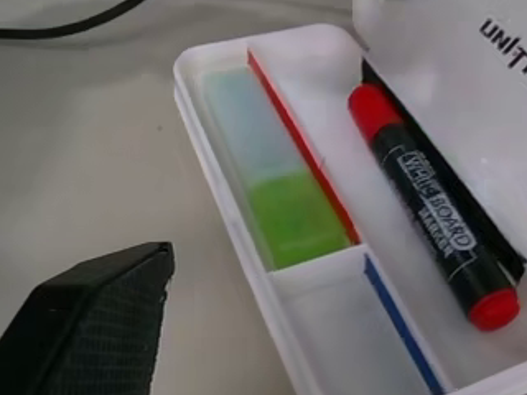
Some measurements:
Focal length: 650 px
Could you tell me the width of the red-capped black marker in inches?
0.6 inches

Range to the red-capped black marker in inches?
7.5 inches

